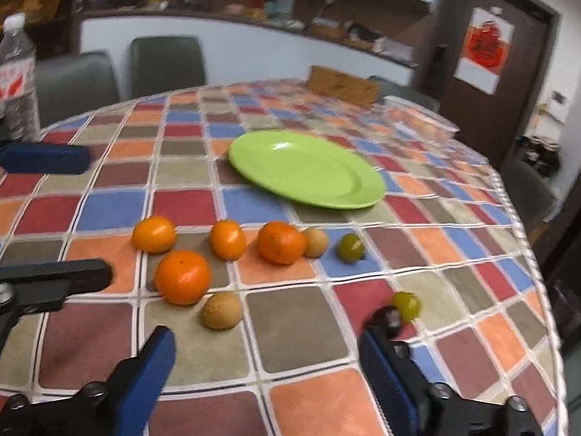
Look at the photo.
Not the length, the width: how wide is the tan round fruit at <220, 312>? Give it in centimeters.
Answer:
2.8 centimeters.
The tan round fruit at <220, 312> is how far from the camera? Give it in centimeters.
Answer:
18.9 centimeters.
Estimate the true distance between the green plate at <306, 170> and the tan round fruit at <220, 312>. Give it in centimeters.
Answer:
27.8 centimeters.
